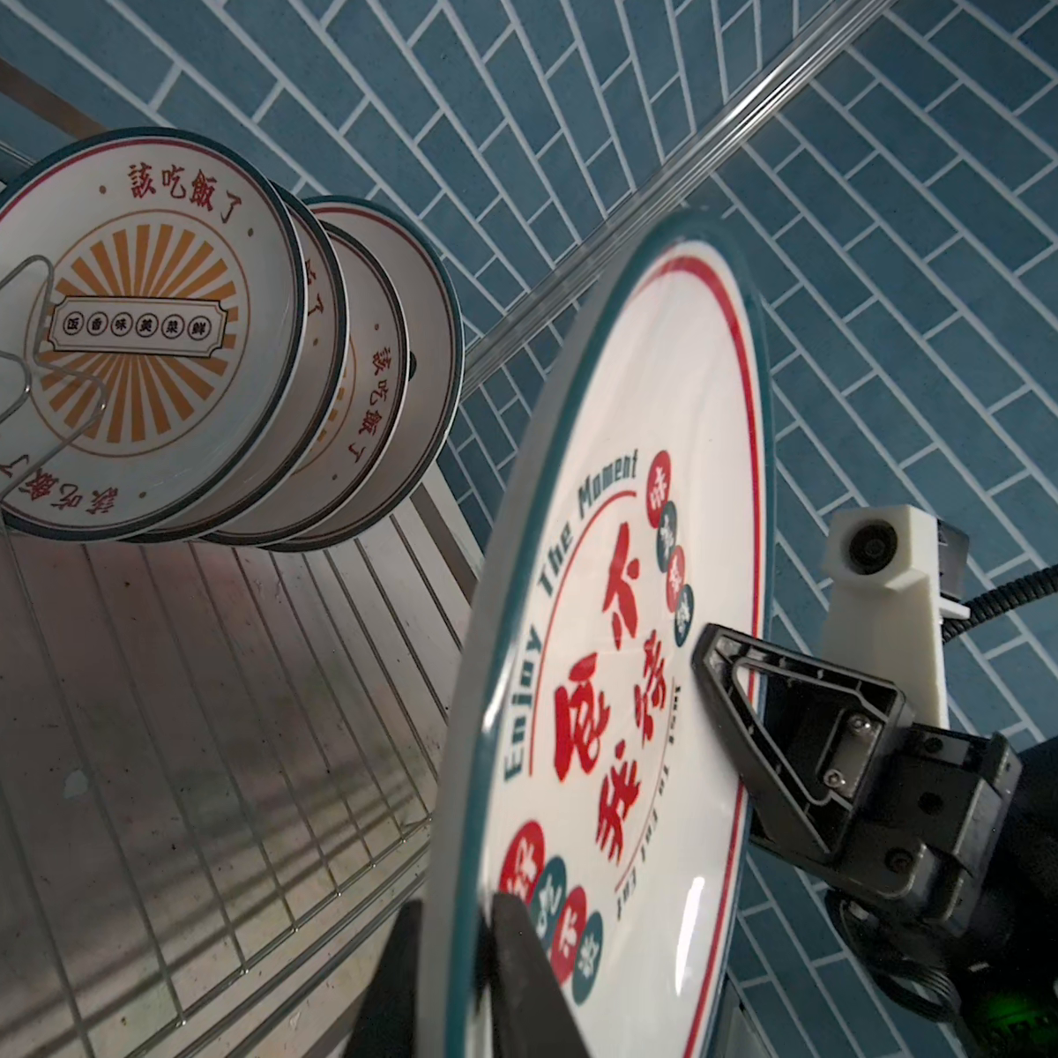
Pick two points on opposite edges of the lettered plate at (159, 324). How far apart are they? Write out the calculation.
Real size ~ 18.5 cm
Edges: (12, 525), (218, 143)
Apparent size = sqrt((218 - 12)**2 + (525 - 143)**2) = 434 px
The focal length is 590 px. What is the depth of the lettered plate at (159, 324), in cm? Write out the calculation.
Depth = focal length * real size / apparent size = 590 * 18.5 / 434 = 25.1 cm
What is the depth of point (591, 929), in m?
0.130
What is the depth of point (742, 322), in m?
0.145
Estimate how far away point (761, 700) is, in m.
0.195
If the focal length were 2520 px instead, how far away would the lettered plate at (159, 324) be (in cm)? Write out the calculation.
Depth = focal length * real size / apparent size = 2520 * 18.5 / 434 = 107.4 cm
